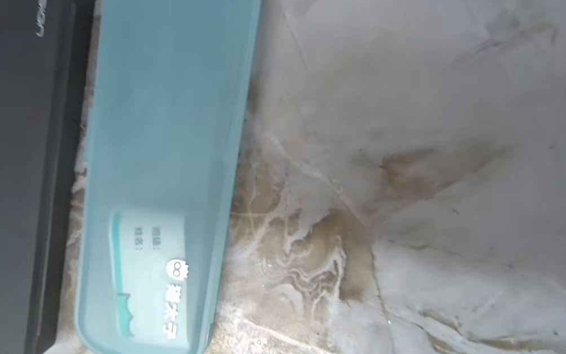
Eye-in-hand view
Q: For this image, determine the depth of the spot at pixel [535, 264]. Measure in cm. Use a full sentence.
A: Looking through the camera, the spot at pixel [535, 264] is about 18.8 cm away.
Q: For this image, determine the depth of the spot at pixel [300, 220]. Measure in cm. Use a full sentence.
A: Looking through the camera, the spot at pixel [300, 220] is about 19.5 cm away.
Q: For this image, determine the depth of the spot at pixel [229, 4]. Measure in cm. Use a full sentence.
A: Looking through the camera, the spot at pixel [229, 4] is about 17.8 cm away.
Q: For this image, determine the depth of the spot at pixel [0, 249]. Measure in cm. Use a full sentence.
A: Looking through the camera, the spot at pixel [0, 249] is about 17.6 cm away.
